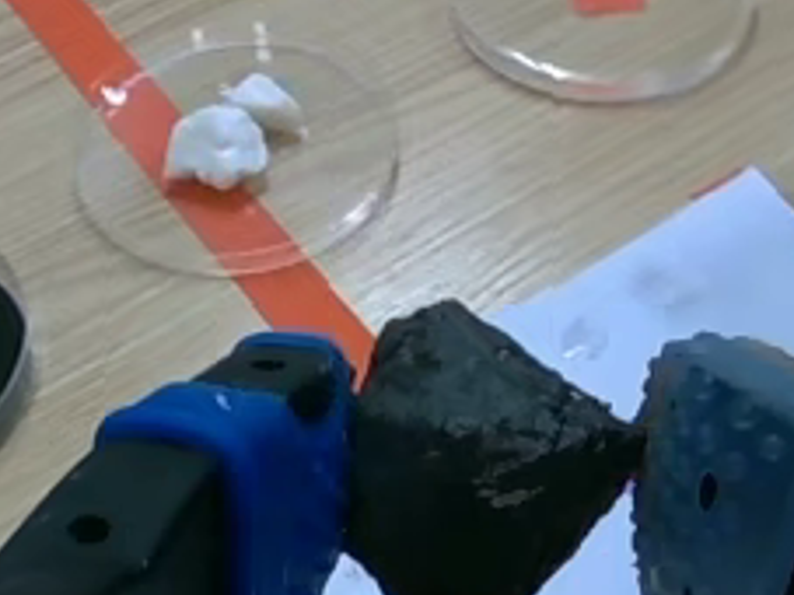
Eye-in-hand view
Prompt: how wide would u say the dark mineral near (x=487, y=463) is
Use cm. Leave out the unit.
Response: 2.6

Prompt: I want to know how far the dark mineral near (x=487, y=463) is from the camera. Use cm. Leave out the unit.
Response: 13.8

